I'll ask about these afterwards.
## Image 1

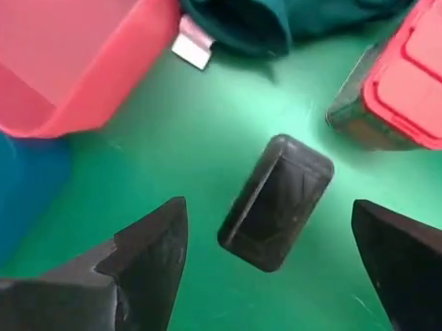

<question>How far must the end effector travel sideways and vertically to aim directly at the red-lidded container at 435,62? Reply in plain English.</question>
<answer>0.072 m to the right and 0.046 m up, then it's aligned.</answer>
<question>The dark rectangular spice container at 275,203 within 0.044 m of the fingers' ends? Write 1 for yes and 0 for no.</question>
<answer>1</answer>
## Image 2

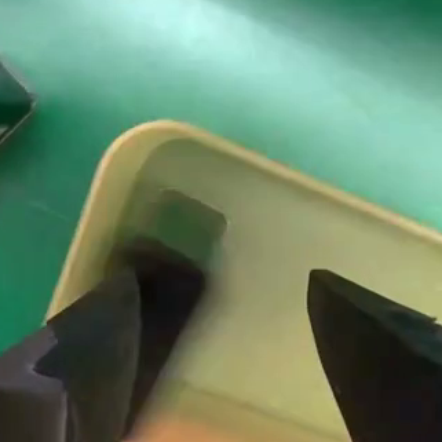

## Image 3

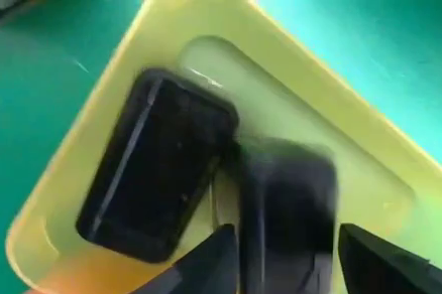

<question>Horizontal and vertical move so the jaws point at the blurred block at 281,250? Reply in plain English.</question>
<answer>Move the gripper 0.004 m to the left and 0.003 m down.</answer>
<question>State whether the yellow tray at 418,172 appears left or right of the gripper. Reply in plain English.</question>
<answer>Right.</answer>
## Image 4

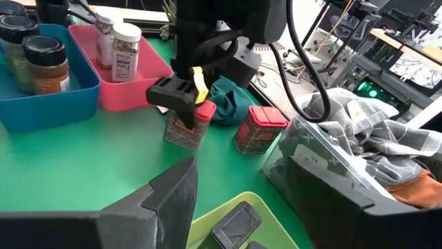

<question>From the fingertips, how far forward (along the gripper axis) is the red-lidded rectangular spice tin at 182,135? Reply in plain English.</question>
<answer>The red-lidded rectangular spice tin at 182,135: 0.246 m.</answer>
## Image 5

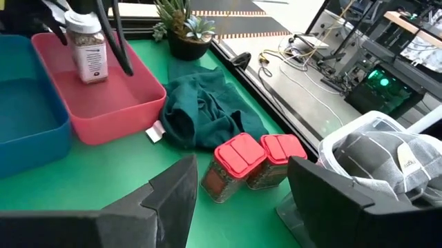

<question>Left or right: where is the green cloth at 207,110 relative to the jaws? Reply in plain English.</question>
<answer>Left.</answer>
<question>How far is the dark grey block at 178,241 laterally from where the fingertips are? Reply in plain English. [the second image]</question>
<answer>0.014 m to the left, approximately.</answer>
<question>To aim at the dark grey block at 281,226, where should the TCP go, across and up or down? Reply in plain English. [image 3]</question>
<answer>0.004 m to the left and 0.005 m up.</answer>
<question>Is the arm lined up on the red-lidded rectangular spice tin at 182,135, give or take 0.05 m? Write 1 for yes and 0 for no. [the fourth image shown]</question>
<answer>0</answer>
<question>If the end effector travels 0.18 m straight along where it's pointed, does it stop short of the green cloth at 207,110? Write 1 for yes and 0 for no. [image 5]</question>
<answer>1</answer>
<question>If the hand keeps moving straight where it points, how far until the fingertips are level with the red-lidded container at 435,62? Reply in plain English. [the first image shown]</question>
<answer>Close to 0.046 m.</answer>
